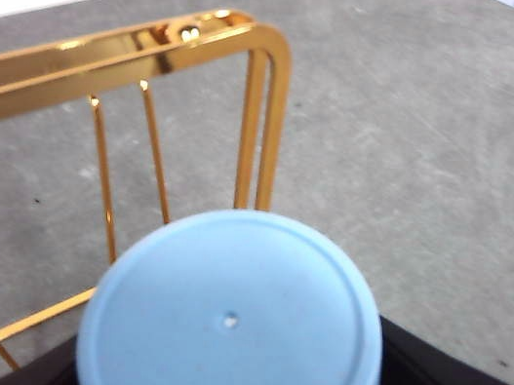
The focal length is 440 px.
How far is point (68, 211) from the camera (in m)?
0.297
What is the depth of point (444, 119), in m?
0.391
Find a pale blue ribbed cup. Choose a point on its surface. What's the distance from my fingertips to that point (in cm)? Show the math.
Where the fingertips would meet: pixel (240, 321), depth ≈ 13.3 cm
Pale blue ribbed cup: pixel (230, 335), depth ≈ 8.2 cm
Ahead = object depth − fingertip depth = 8.2 − 13.3 = -5.1 cm
Right of the fingertips ≈ -0.2 cm
Down from the fingertips ≈ -0.7 cm
Distance = √(ahead² + right² + down²) = √((-5.1)² + (-0.2)² + (-0.7)²) = 5.2 cm
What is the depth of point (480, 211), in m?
0.318
